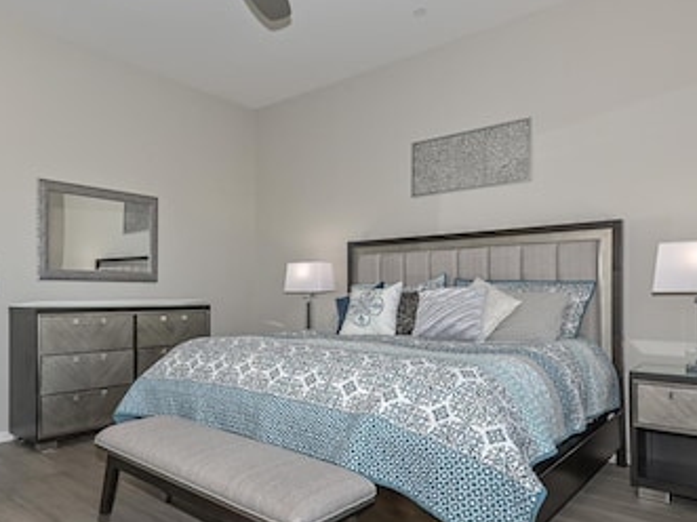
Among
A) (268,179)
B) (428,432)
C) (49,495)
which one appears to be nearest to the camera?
(428,432)

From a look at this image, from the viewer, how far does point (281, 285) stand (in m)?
5.36

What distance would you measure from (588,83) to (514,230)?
40.3 inches

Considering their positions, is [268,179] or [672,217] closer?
[672,217]

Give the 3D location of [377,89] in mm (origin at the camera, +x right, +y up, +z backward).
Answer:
(197, 1455, -4811)

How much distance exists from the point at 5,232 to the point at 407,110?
10.7 ft

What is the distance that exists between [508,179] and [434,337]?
1379mm

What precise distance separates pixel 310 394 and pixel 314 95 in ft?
12.3

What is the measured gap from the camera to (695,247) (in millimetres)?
3063

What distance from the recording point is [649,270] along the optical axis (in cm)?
361

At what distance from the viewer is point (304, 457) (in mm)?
1898

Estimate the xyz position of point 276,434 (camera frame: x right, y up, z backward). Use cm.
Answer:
(-31, -73, -219)

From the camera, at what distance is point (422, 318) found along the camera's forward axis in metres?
3.54

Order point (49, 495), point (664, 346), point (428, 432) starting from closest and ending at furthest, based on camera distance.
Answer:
point (428, 432), point (49, 495), point (664, 346)

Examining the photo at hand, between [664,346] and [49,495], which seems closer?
[49,495]

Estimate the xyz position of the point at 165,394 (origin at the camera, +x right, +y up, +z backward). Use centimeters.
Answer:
(-95, -69, -260)

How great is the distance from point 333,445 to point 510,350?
1.19 m

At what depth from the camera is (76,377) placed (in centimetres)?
344

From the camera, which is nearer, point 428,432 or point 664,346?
point 428,432

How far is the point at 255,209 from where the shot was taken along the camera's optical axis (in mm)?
5648

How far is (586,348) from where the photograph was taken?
329 cm

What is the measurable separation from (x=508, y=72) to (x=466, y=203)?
94 cm

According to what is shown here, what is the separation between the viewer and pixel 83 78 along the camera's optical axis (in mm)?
4069
